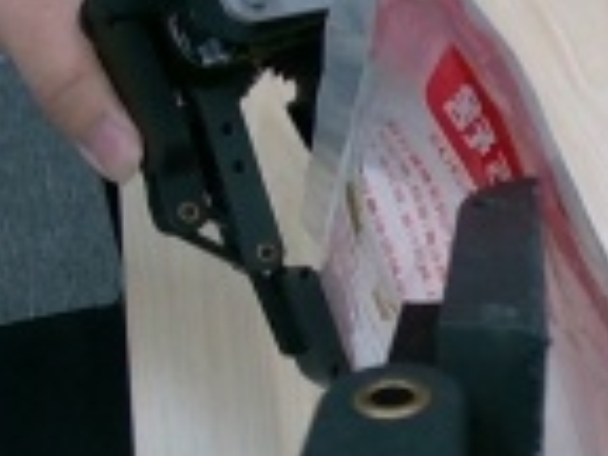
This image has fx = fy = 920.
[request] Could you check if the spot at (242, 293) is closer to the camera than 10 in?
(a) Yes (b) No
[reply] b
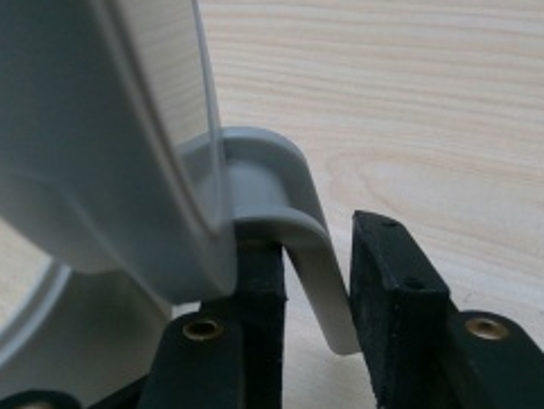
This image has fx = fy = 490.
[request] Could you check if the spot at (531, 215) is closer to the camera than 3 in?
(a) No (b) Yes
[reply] a
